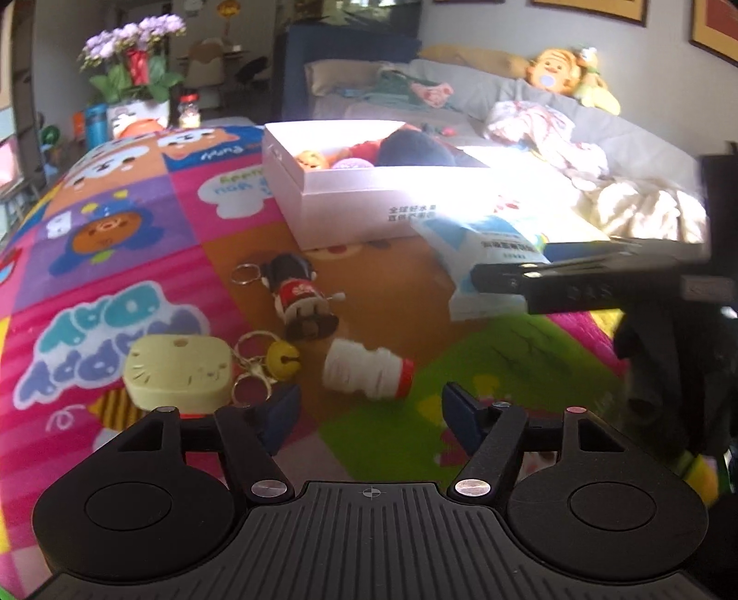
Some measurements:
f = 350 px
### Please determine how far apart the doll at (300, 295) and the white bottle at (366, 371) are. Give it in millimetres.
62 mm

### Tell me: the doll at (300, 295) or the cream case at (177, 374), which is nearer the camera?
the cream case

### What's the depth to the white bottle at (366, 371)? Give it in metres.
0.160 m

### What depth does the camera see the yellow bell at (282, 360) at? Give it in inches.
6.7 in

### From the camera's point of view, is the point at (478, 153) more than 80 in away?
no

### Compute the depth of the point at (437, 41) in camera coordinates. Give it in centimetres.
182.1 cm

